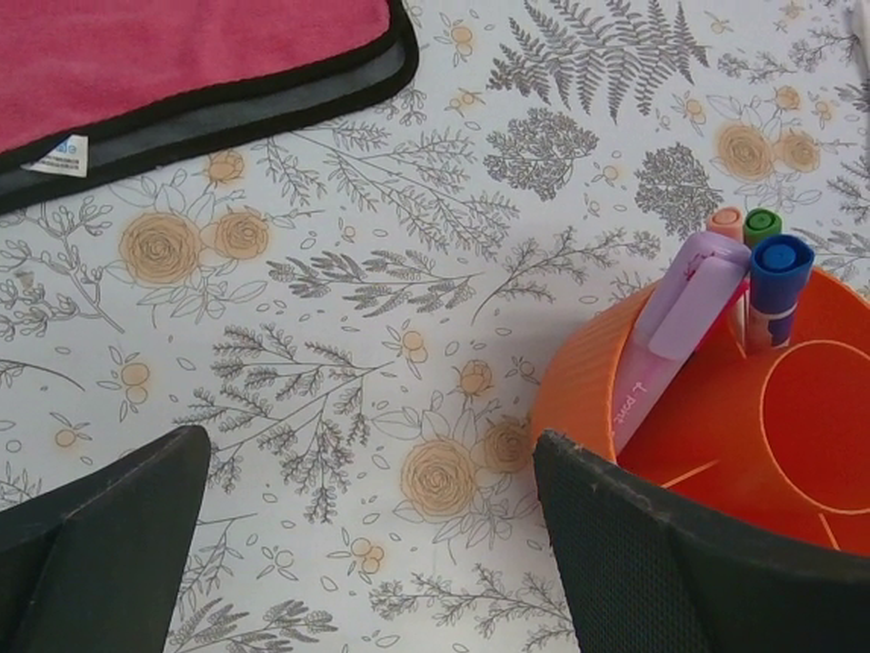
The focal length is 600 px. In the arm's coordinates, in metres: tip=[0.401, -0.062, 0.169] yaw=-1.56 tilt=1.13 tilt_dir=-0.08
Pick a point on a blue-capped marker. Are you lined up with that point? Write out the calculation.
Blue-capped marker: at (784, 258)
Spot straight below the gripper: (313, 479)
Gap right in the image: about 0.134 m
Gap up in the image: about 0.062 m
Image right, in the arm's axes = (cos(yaw), sin(yaw)) = (cos(-1.56), sin(-1.56)) = (0.011, -1.000)
Image up, in the arm's axes = (-sin(yaw), cos(yaw)) = (1.000, 0.011)
Move = gap right * image right + gap up * image up = 0.134 * (0.011, -1.000) + 0.062 * (1.000, 0.011) = (0.063, -0.133) m
New position = tip + move = (0.401, -0.062) + (0.063, -0.133) = (0.464, -0.195) m
Distance to move = sqrt(0.063^2 + (-0.133)^2) = 0.147 m
Lined up (within 0.02 m)? 0.147 >= 0.02, so no
